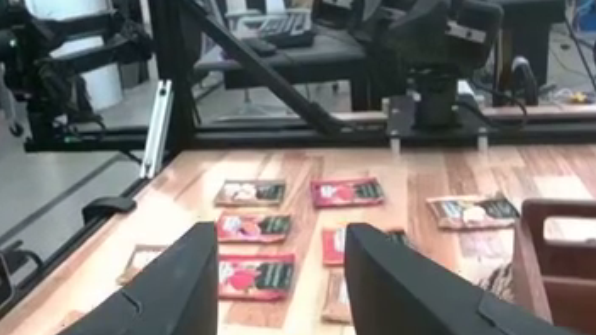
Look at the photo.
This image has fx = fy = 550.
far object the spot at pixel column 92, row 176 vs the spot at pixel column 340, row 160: The spot at pixel column 92, row 176
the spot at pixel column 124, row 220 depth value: 59.1 centimetres
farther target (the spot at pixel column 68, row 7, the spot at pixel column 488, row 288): The spot at pixel column 68, row 7
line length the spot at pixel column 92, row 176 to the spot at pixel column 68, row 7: 151.8 centimetres
